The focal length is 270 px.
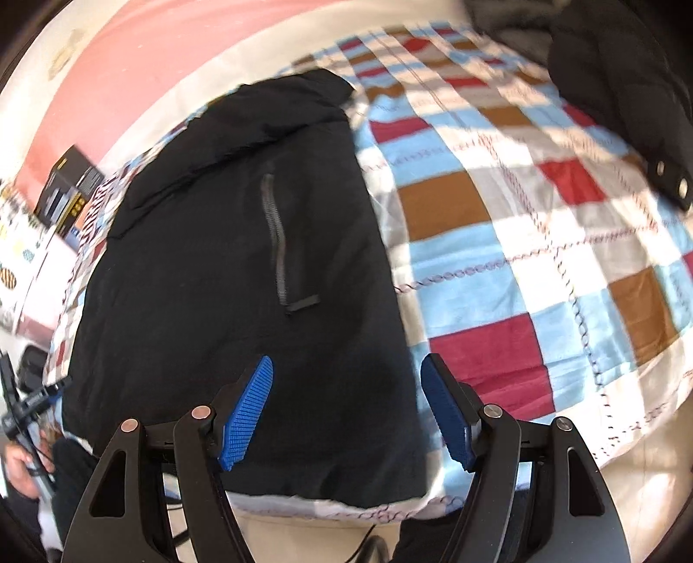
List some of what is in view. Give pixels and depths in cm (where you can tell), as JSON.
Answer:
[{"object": "coat", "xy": [243, 268], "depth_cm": 20.6}, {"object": "dark box", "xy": [70, 191]}]

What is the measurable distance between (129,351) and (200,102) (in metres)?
0.859

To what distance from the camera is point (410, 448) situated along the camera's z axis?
0.374 feet

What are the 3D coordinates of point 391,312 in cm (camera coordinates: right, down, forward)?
(2.7, 1.2, 15.3)

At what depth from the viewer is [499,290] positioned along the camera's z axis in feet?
0.507

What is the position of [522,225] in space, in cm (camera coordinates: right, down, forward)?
(13.9, -5.1, 17.1)

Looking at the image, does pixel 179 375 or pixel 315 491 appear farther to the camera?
pixel 179 375

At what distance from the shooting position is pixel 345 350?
0.138 metres

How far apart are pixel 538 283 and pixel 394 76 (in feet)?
1.544

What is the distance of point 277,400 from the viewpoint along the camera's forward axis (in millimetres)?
137

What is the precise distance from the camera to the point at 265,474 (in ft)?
0.373

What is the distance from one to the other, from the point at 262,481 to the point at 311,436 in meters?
0.043

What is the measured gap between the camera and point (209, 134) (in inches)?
11.66

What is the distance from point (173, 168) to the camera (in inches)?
12.29

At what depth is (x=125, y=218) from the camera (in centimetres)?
35.3

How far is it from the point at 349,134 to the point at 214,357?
26.6cm

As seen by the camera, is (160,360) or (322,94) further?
(322,94)

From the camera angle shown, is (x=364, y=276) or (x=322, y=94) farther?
(x=322, y=94)
